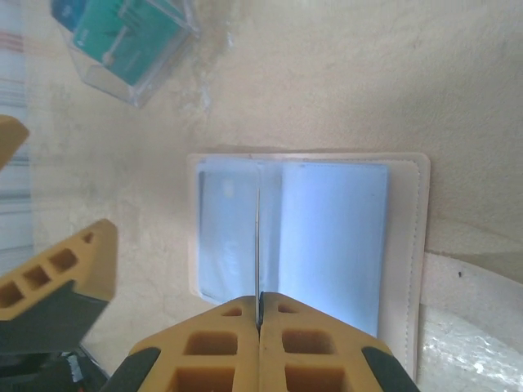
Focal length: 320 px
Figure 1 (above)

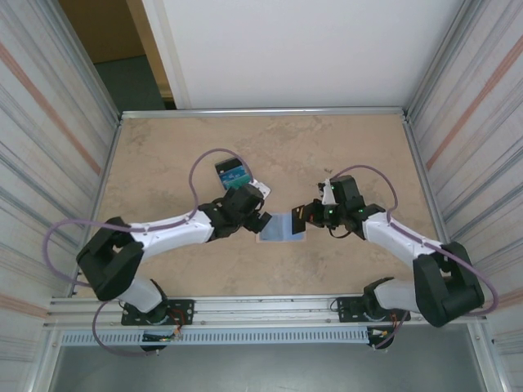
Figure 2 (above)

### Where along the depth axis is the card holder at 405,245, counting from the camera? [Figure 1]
13.9 centimeters

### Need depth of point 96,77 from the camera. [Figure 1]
27.1 centimeters

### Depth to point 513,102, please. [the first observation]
11.2 centimeters

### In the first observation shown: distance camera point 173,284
27.2 centimeters

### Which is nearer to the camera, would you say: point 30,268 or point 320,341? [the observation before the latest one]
point 320,341

